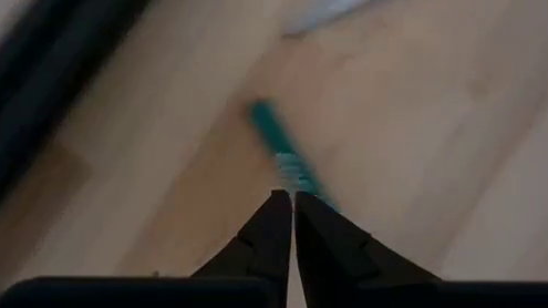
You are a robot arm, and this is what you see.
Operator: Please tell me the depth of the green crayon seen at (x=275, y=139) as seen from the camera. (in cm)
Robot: 12.3 centimeters
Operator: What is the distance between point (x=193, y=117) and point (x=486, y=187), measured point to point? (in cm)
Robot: 11.0 centimeters
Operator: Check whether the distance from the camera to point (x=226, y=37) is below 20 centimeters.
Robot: yes
